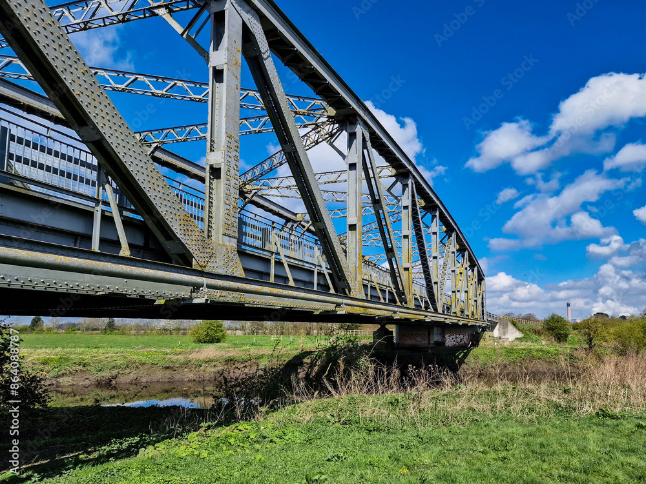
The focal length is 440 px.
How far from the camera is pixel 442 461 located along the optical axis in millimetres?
7410

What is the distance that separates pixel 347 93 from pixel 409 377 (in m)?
18.2

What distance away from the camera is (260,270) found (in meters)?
11.6

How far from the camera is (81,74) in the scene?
17.0ft

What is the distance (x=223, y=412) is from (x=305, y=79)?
383 inches

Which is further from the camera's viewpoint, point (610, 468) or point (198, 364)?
point (198, 364)

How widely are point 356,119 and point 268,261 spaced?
5829 mm

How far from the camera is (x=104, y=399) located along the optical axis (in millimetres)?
22219

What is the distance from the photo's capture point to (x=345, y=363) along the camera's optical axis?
1884cm

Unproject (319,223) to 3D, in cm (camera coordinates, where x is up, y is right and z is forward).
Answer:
(45, -9, 1081)

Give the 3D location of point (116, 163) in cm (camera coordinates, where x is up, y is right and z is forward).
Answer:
(102, -269, 572)

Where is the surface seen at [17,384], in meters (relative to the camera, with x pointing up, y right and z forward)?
(-5.00, -10.67, 15.34)

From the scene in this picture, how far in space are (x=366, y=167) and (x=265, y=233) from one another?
4491mm

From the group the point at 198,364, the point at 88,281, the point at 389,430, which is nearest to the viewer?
the point at 88,281

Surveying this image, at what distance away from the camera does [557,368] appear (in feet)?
93.4

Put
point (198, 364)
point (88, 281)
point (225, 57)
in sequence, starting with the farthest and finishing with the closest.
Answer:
point (198, 364) → point (225, 57) → point (88, 281)

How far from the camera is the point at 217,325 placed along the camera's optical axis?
47031 mm

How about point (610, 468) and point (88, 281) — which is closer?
point (88, 281)

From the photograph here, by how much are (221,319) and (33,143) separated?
25.3ft

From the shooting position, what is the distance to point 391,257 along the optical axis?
1591cm

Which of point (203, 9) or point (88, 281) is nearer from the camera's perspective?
point (88, 281)

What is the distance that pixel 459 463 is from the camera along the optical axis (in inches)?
287

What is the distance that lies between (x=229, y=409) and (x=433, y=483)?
805cm
